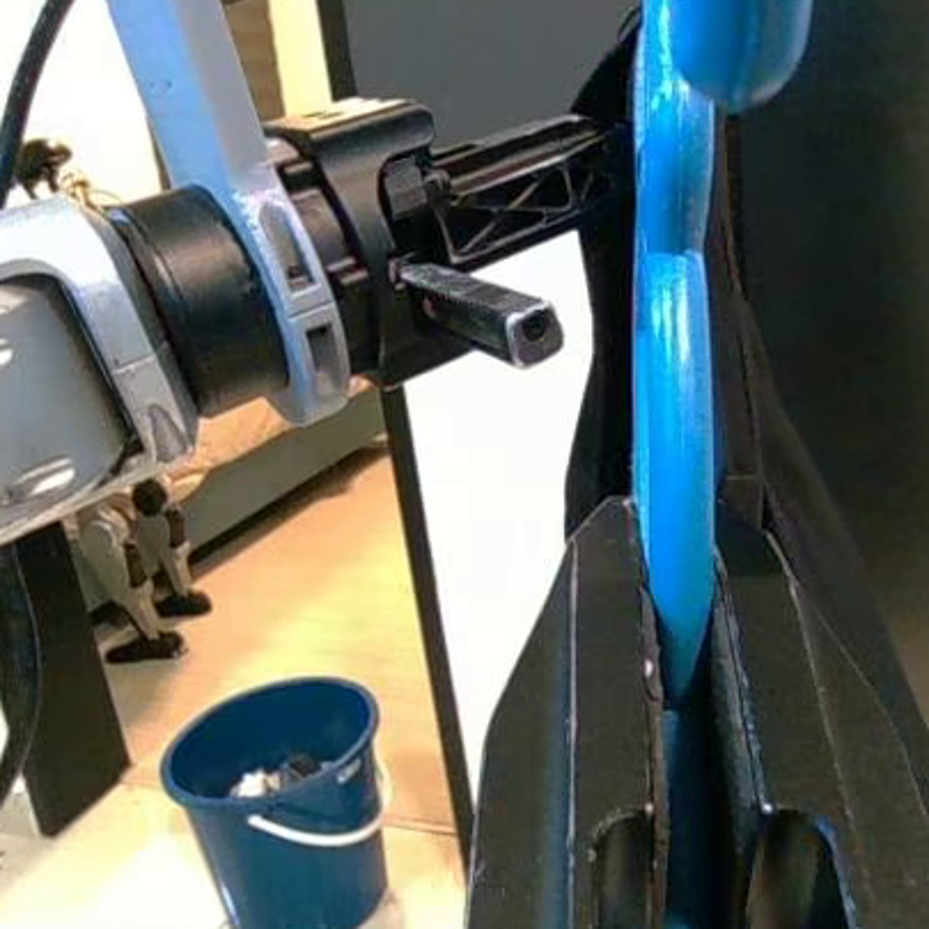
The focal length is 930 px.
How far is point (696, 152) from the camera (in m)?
0.086
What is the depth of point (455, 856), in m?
1.132
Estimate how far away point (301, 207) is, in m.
0.200
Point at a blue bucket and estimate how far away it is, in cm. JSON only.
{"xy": [294, 826], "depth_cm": 104.1}
